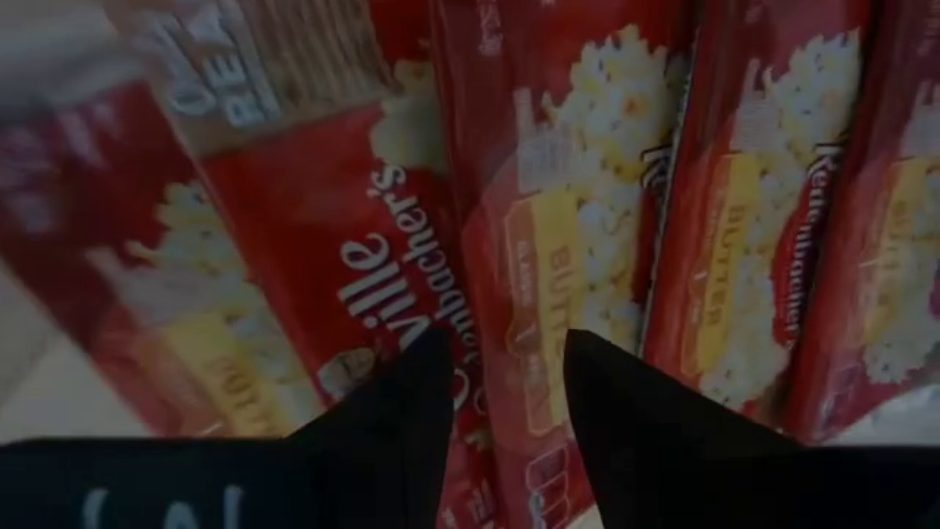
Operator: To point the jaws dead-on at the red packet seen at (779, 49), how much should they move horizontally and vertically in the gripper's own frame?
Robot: right: 5.6 centimeters, then up: 6.6 centimeters
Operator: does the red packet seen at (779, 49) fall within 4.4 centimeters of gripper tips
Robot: no
